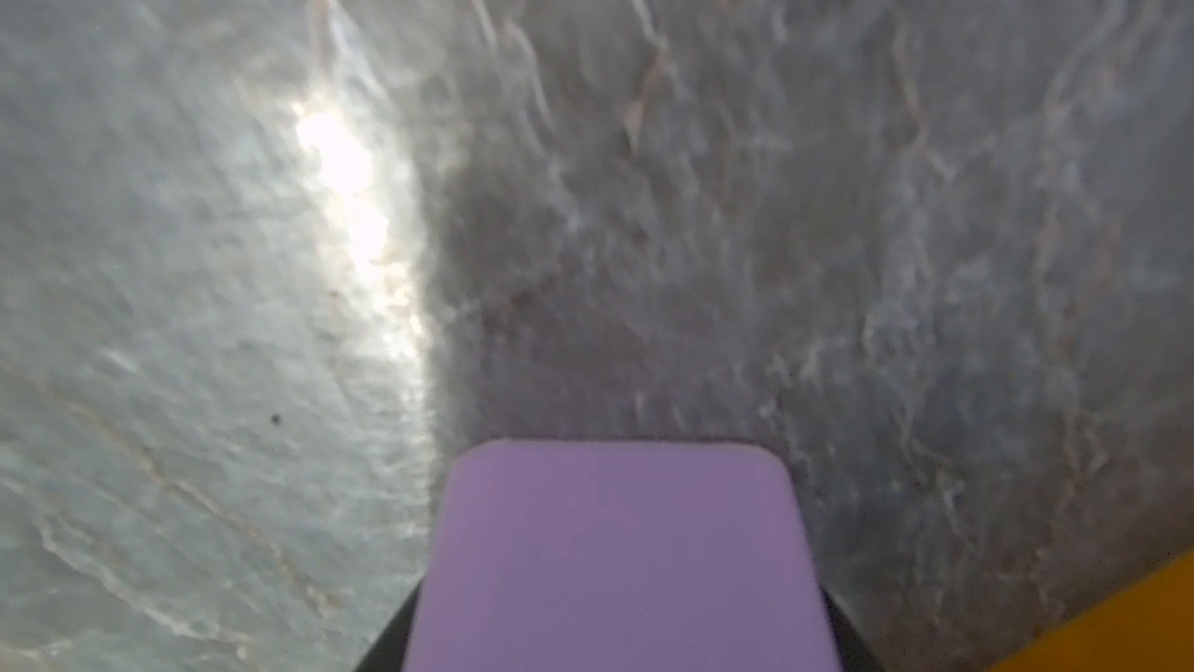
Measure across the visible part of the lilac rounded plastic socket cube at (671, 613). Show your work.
Physical span ≈ 4.9 cm
Edge pixels: (416, 613), (825, 613)
Apparent span = 825 − 416 = 409 px
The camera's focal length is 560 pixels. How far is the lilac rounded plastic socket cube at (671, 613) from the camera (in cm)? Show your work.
Distance from the camera = focal length × physical span / apparent span = 560 × 4.9 / 409 = 6.7 cm
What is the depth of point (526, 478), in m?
0.074
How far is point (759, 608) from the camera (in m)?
0.065
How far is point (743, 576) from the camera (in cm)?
6.7
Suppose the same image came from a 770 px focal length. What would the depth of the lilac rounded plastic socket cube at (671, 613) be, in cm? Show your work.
Distance from the camera = focal length × physical span / apparent span = 770 × 4.9 / 409 = 9.2 cm
